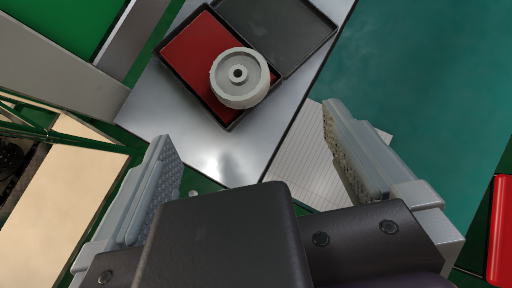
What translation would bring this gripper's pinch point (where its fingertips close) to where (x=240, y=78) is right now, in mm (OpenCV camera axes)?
(-8, -49, 46)

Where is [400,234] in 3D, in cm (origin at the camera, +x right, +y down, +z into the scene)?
(3.6, 2.3, 6.2)

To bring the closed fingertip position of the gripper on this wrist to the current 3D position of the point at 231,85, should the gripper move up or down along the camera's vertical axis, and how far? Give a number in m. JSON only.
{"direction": "up", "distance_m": 0.044}

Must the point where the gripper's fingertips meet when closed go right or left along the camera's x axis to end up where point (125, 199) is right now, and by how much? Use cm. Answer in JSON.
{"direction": "left", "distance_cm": 5.3}

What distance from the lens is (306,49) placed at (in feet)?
0.774

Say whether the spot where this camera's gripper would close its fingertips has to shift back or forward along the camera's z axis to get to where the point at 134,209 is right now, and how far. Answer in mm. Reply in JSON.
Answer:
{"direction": "back", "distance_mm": 54}

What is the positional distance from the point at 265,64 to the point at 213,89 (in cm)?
4.8

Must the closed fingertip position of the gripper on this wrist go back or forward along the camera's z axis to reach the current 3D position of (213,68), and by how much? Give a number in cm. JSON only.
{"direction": "forward", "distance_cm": 5.1}

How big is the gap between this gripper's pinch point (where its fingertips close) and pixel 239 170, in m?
0.078

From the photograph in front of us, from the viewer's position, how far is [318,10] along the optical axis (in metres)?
0.235

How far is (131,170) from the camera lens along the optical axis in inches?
5.01

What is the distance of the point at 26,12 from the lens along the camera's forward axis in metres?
0.156

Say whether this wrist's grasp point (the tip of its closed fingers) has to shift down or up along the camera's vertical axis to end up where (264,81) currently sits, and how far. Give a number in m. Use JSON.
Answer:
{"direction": "up", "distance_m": 0.045}

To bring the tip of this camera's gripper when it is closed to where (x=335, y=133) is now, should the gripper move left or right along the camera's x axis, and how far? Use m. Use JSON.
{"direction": "right", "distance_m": 0.044}

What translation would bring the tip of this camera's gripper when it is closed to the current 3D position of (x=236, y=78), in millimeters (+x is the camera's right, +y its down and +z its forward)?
(-11, -49, 46)

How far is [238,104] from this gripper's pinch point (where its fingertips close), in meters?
0.055

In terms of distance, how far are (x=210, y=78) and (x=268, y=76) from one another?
0.049 m

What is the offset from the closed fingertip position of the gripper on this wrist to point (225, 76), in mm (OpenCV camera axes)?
(-21, -52, 53)

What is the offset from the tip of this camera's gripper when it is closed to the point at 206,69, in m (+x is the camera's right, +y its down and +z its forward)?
(-0.041, -0.064, 0.073)

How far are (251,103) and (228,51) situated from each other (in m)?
0.049
